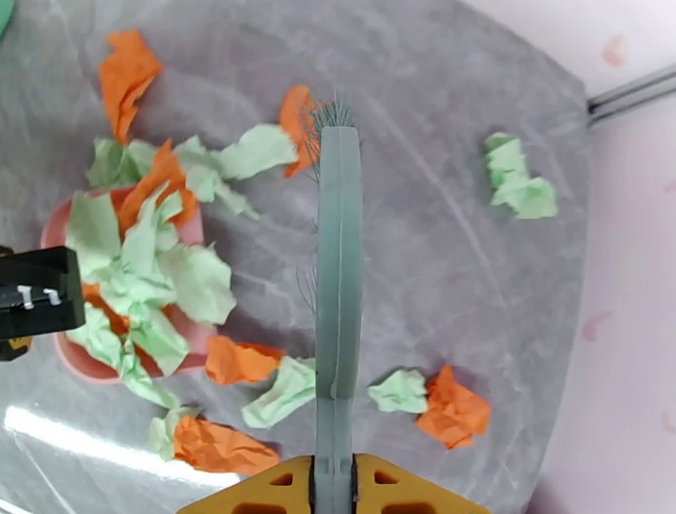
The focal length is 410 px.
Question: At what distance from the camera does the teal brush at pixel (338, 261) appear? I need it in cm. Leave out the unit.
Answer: 8.4

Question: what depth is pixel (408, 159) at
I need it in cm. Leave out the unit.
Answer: 39.3

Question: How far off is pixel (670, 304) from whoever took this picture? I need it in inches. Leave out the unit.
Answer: 14.8

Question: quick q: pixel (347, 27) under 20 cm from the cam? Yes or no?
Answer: no

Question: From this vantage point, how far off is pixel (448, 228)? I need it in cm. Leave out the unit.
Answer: 40.2

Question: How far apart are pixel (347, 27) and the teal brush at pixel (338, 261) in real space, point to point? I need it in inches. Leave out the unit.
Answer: 15.2

